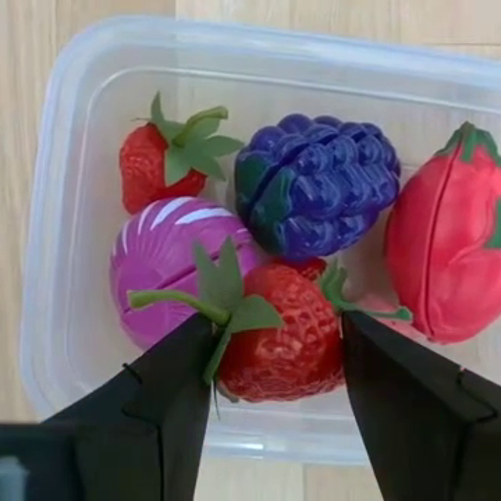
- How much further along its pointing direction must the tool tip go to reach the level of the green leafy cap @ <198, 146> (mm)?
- Approximately 56 mm.
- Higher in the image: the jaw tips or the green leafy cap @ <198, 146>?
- In the image, the green leafy cap @ <198, 146> appears higher than the jaw tips.
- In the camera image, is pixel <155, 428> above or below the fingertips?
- Pixel <155, 428> appears below the fingertips in the camera image.
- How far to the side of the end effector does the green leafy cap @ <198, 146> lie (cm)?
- Maybe 2.2 cm left.
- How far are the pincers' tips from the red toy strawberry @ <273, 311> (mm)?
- Around 20 mm, I'd say.
